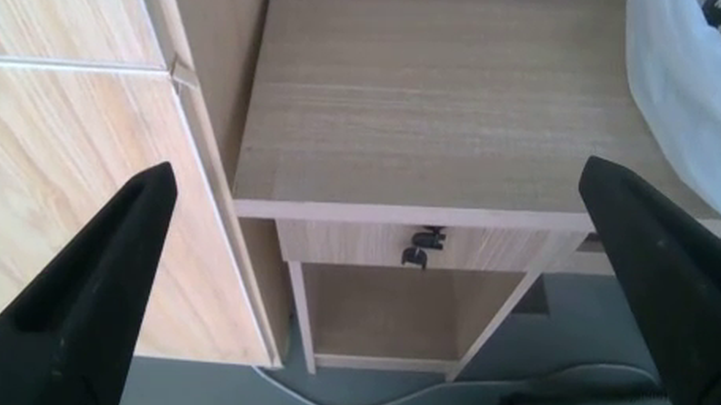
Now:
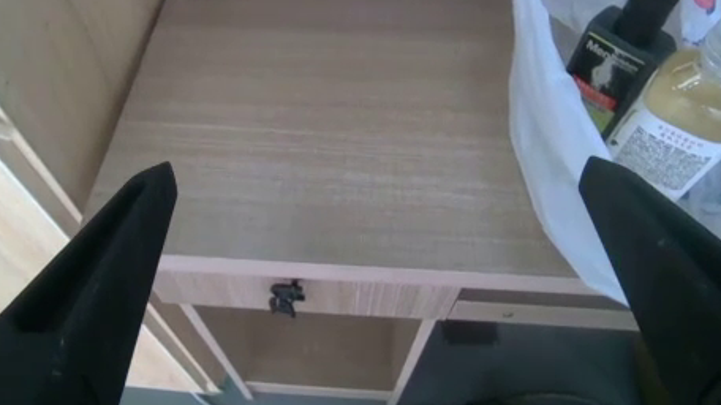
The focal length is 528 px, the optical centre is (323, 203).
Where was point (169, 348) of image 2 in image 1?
[257, 317]
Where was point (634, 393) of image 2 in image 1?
hidden
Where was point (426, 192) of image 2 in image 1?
[558, 144]
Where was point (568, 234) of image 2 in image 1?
[715, 175]
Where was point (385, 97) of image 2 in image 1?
[503, 59]
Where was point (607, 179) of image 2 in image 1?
on the gripper
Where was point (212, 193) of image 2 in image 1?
[358, 147]
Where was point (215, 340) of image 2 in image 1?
[307, 306]
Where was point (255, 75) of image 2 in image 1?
[376, 40]
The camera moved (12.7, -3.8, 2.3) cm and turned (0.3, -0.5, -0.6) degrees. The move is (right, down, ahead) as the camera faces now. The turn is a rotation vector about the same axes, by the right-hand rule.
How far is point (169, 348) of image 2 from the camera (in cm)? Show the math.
Match in image 1: (257, 317)
Lens distortion: small
Without the rotation = (257, 317) rotated by (-0.3, 0.5, 0.6) degrees = (260, 319)
Shift in x = 260 - 169 = 91 px
Pixels from centre = 260 - 323 = -63 px
Depth = (focal length * move right - pixels from centre * move ahead) / shift = (528 * 12.7 - (-63) * 2.3) / 91 = (6705.6 - (-144.9)) / 91 = 6850.5 / 91 = 75.3 cm
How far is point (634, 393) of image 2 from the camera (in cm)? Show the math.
Match in image 1: hidden, so can't triangulate
Depth ≈ 103.7 cm
